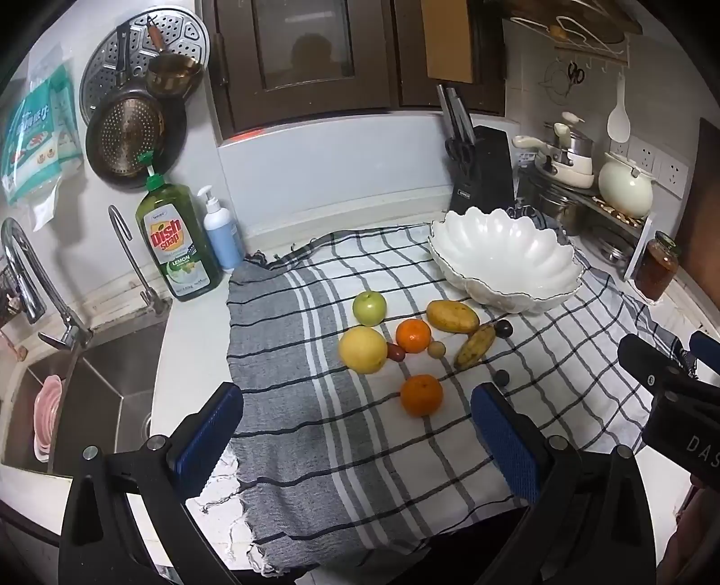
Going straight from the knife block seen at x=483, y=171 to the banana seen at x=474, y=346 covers four hundred seven millimetres.
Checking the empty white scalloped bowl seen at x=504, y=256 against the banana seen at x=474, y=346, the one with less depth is the banana.
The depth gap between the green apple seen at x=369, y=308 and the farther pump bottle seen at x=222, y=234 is ninety-seven millimetres.
